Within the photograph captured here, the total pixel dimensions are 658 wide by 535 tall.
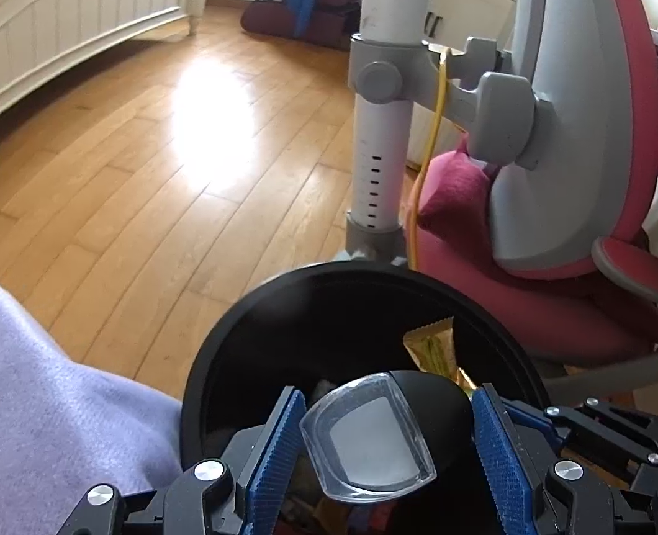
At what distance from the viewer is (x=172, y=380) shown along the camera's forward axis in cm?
65.5

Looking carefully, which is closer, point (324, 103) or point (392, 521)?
point (392, 521)

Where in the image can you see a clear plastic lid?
[369,440]

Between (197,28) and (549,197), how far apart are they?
2646mm

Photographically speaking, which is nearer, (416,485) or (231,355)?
(416,485)

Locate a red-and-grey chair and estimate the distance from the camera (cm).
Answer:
(598, 139), 24.3 cm

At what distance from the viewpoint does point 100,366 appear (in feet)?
2.091

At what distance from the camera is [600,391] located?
353 millimetres

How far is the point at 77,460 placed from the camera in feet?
0.293

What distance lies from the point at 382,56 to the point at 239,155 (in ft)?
2.838

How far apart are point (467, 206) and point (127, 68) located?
75.19 inches

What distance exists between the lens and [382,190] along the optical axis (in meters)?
0.533

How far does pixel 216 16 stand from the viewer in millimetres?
2399

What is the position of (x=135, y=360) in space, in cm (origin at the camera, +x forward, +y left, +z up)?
(66.5, 38.2, -16.8)

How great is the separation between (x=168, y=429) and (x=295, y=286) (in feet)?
0.479

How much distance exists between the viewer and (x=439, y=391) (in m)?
0.120

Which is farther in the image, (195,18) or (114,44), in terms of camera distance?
(195,18)

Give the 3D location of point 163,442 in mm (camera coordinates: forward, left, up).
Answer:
(150, 78, -76)

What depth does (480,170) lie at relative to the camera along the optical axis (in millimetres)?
489
